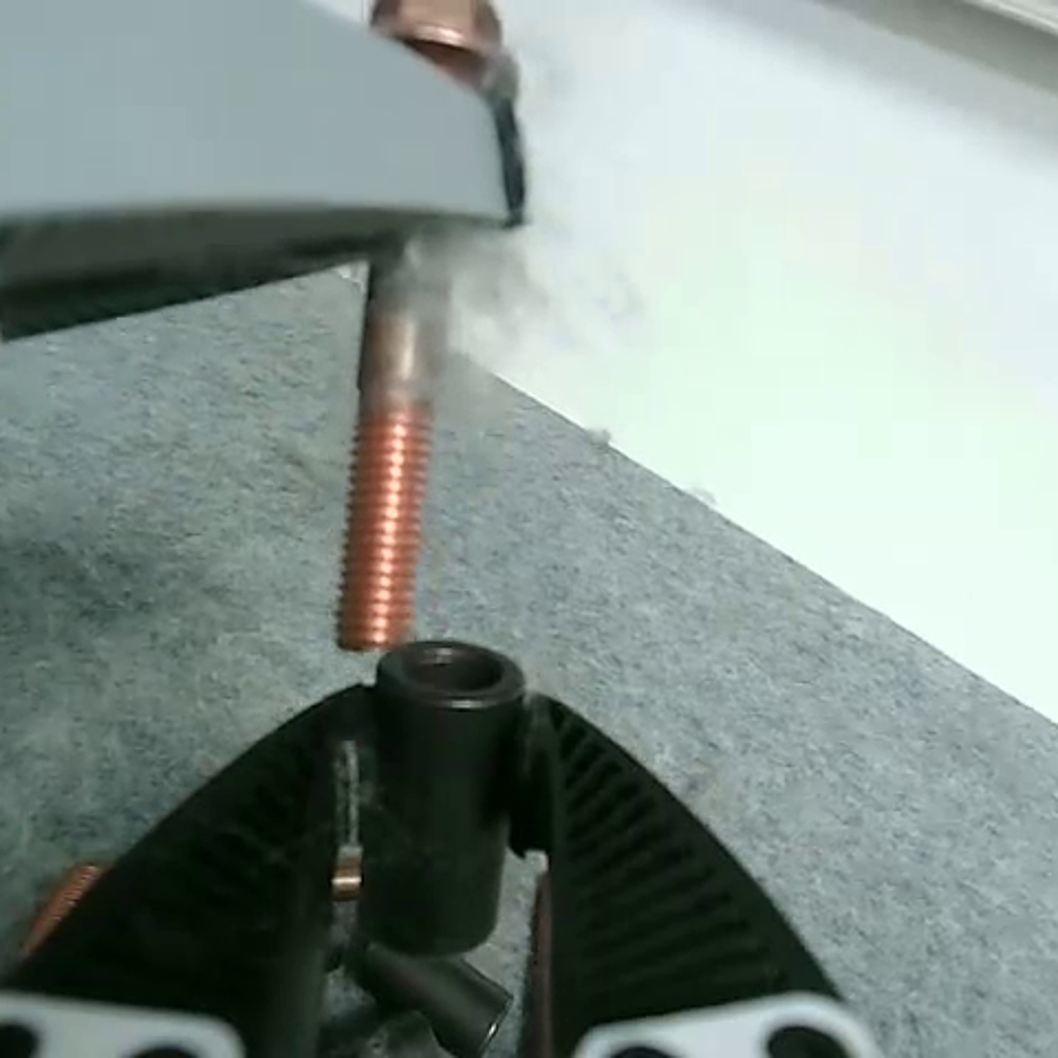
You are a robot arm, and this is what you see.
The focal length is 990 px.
(1) Compared to 30mm, is the black sleeve located at (444, 781) wider?
(A) No (B) Yes
Solution: A
(2) Kindly provide the distance between the dark sleeve located at (450, 999) and the black sleeve located at (444, 781).
(A) 124mm (B) 190mm (C) 289mm
Solution: A
(3) If you measured the black sleeve located at (444, 781) with a tape, what would you get along its longest side?
(A) 40mm (B) 107mm (C) 65mm
Solution: A
(4) Say the depth of the black sleeve located at (444, 781).
(A) 397mm (B) 119mm (C) 65mm (D) 218mm
Solution: B
